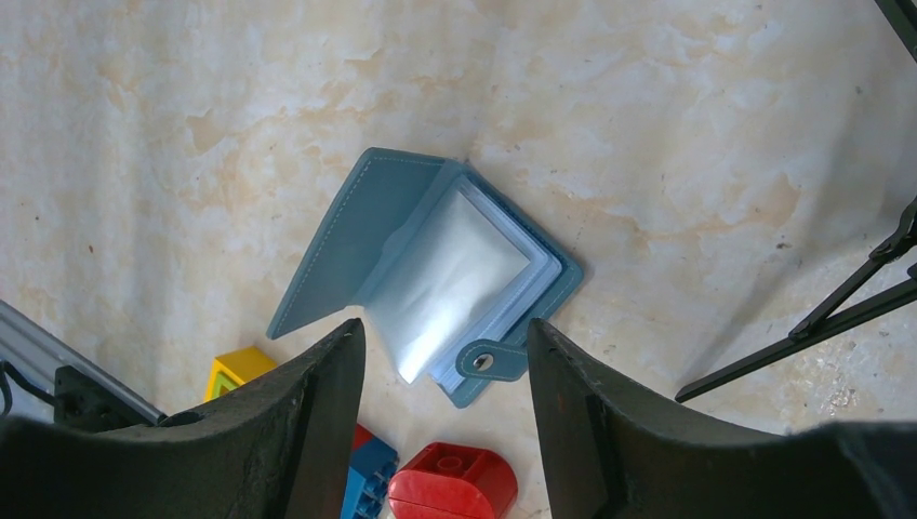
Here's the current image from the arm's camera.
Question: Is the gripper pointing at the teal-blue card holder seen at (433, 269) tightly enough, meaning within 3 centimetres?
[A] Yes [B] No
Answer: [B]

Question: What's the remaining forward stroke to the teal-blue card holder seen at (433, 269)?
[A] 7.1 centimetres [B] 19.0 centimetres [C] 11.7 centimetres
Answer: [A]

